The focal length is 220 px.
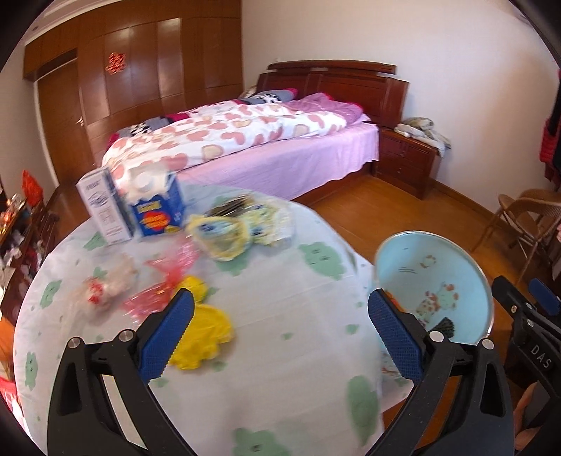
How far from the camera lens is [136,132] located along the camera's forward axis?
1.25 m

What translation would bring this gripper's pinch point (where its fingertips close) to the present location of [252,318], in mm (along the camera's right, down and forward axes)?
(-29, 53, 74)

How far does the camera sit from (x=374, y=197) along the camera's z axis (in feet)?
5.13

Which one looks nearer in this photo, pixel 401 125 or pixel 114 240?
pixel 114 240

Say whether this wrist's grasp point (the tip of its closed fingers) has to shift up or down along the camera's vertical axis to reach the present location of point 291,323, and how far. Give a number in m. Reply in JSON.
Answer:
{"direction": "down", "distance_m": 0.055}

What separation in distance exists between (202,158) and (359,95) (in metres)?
1.63

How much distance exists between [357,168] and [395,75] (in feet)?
3.58

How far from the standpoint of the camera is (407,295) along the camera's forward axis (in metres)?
0.39

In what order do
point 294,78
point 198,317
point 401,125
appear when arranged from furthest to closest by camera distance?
1. point 294,78
2. point 401,125
3. point 198,317

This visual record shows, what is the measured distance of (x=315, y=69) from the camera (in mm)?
1965

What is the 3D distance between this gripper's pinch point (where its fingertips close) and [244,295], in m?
0.11

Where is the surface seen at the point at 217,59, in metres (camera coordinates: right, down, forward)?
(-1.031, -2.774, 2.580)

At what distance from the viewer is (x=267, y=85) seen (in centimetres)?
245.2

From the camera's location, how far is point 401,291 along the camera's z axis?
15.11 inches

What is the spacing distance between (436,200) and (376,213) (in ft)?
2.42

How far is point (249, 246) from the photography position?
11.19 inches

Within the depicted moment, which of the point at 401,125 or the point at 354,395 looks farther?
the point at 401,125

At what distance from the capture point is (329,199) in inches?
60.28

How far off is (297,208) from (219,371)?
0.25m

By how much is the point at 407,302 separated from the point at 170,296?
44.2 centimetres

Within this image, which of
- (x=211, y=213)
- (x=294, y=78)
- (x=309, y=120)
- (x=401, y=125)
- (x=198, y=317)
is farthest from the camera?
(x=294, y=78)

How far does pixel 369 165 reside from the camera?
5.813ft

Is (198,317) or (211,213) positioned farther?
(211,213)

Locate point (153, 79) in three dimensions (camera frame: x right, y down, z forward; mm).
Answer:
(-1843, -2176, 2140)

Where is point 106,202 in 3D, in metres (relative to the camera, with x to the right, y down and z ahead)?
(-0.272, -0.044, 0.253)

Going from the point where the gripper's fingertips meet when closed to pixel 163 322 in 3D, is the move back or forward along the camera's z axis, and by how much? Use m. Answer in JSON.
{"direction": "back", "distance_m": 0.056}

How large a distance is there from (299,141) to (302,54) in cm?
195.8
